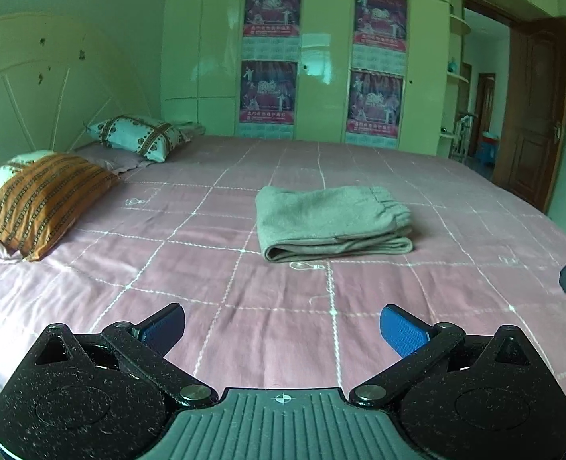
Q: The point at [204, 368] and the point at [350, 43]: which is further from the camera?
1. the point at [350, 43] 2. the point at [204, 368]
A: 1
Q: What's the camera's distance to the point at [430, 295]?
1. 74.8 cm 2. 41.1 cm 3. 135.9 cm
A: 2
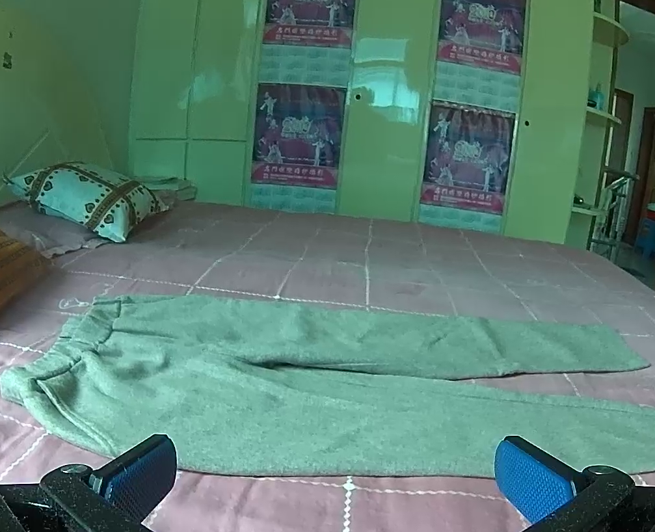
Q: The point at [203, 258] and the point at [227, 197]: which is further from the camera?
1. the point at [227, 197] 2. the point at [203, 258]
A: 1
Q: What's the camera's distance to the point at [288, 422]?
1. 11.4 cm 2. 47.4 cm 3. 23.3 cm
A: 2
